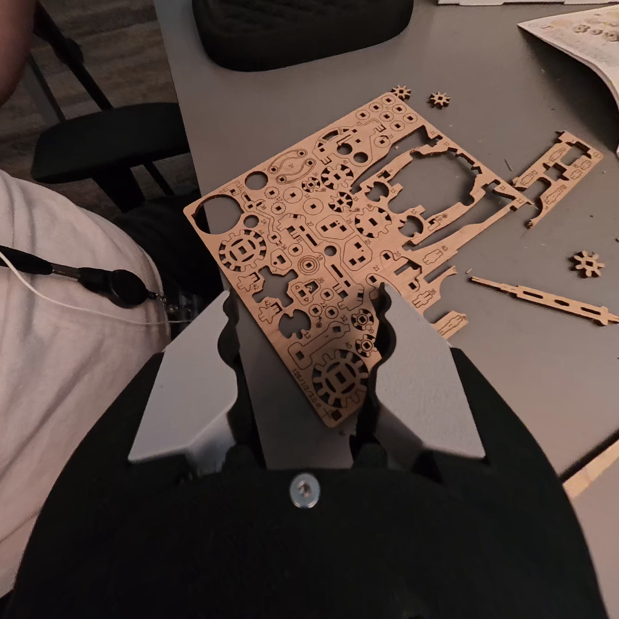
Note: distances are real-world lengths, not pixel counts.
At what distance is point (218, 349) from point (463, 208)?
0.560ft

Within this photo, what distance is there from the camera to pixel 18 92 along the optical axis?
1.262m

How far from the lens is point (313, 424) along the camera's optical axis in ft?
0.444

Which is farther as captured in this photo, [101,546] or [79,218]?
[79,218]

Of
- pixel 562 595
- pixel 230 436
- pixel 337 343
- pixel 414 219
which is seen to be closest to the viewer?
pixel 562 595

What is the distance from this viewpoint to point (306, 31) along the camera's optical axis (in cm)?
20.3

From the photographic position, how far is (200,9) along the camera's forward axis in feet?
0.704

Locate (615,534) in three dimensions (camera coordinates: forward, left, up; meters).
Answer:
(0.118, -0.140, -0.102)

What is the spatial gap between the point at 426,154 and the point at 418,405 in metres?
0.183

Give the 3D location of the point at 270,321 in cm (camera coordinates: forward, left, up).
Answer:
(14.8, 2.2, -0.7)

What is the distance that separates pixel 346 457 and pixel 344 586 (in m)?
0.097

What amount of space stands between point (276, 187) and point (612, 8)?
0.342 m

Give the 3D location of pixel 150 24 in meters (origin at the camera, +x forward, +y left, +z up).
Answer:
(1.383, 0.849, 1.520)

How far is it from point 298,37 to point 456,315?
24.2 cm

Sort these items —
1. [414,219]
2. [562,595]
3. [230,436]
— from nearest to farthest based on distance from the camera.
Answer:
[562,595]
[230,436]
[414,219]

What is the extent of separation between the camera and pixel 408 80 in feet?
0.681

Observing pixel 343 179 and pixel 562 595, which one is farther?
pixel 343 179

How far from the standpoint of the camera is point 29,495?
0.153 m

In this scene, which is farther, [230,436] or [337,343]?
[337,343]

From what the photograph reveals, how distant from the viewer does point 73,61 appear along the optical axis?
56.4cm

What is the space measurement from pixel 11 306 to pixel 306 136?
0.215 m

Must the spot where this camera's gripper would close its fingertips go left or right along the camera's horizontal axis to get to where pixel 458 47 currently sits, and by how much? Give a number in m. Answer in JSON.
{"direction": "right", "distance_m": 0.127}

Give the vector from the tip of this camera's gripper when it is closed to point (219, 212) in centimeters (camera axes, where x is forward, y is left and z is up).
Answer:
(2.1, 5.9, 5.2)

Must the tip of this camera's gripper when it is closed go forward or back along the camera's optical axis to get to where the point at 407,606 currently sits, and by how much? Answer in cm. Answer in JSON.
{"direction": "back", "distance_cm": 11.5}

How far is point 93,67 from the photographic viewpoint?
4.227 feet

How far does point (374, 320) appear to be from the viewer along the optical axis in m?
0.148

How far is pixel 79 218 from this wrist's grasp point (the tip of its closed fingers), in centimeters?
20.4
